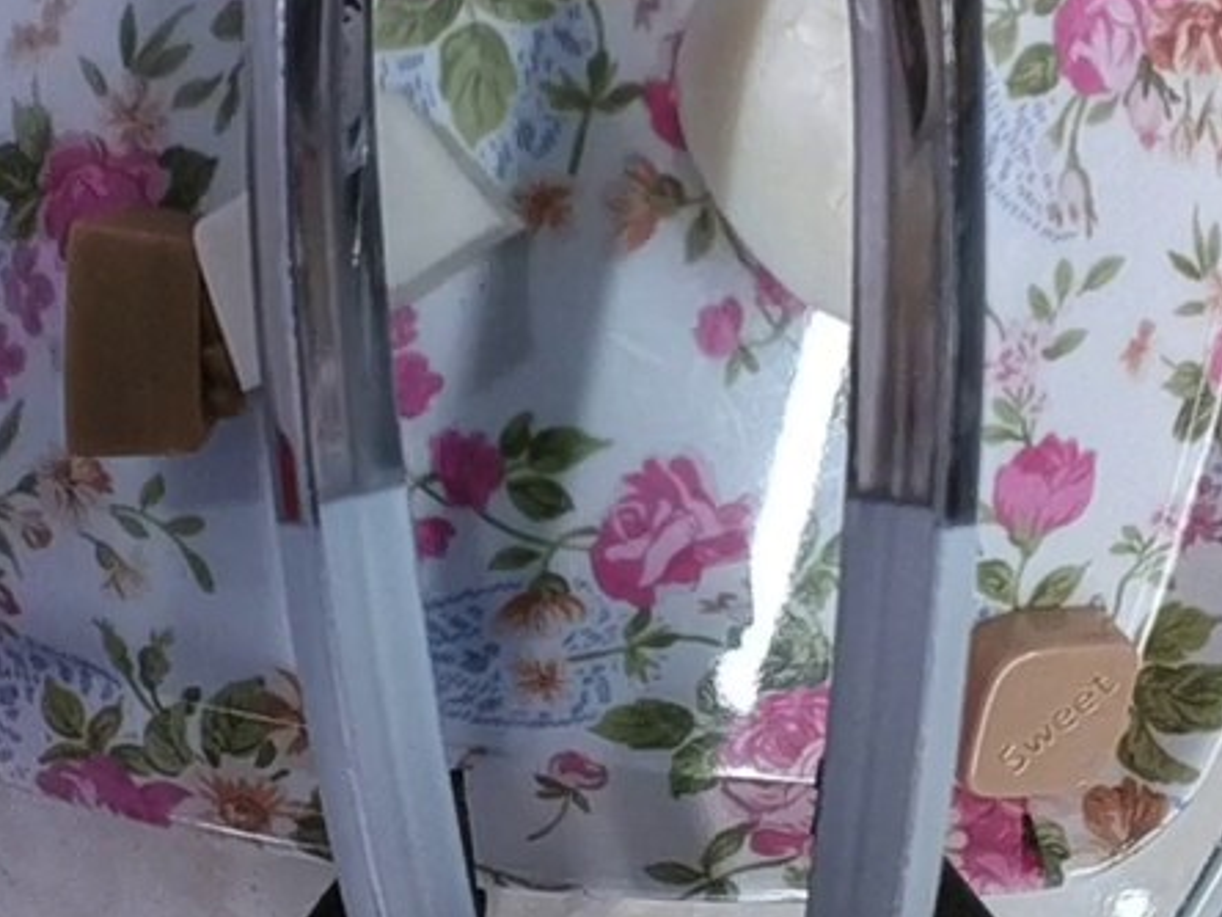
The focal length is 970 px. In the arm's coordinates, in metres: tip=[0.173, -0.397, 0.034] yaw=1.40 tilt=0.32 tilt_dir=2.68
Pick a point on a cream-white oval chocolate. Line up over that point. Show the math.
Cream-white oval chocolate: pixel (766, 64)
Spot straight below the gripper: (623, 702)
Error right in the picture ~ 0.014 m
Error up in the picture ~ 0.076 m
Picture right, in the arm's axes = (cos(yaw), sin(yaw)) = (cos(1.40), sin(1.40)) = (0.170, 0.985)
Picture up, in the arm's axes = (-sin(yaw), cos(yaw)) = (-0.985, 0.170)
Move = error right * picture right + error up * picture up = 0.014 * (0.170, 0.985) + 0.076 * (-0.985, 0.170) = (-0.072, 0.027) m
Target = tip + move = (0.173, -0.397) + (-0.072, 0.027) = (0.101, -0.370) m
Length of the move = sqrt((-0.072)**2 + 0.027**2) = 0.077 m
Lined up to begin with (within 0.02 m)? 0.077 >= 0.02, so no
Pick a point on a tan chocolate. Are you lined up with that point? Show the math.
Tan chocolate: pixel (1052, 670)
Spot straight below the gripper: (623, 702)
Error right in the picture ~ 0.055 m
Error up in the picture ~ 0.002 m
Picture right, in the arm's axes = (cos(yaw), sin(yaw)) = (cos(1.40), sin(1.40)) = (0.170, 0.985)
Picture up, in the arm's axes = (-sin(yaw), cos(yaw)) = (-0.985, 0.170)
Move = error right * picture right + error up * picture up = 0.055 * (0.170, 0.985) + 0.002 * (-0.985, 0.170) = (0.007, 0.055) m
Target = tip + move = (0.173, -0.397) + (0.007, 0.055) = (0.180, -0.342) m
Length of the move = sqrt(0.007**2 + 0.055**2) = 0.055 m
Lined up (within 0.02 m)? 0.055 >= 0.02, so no
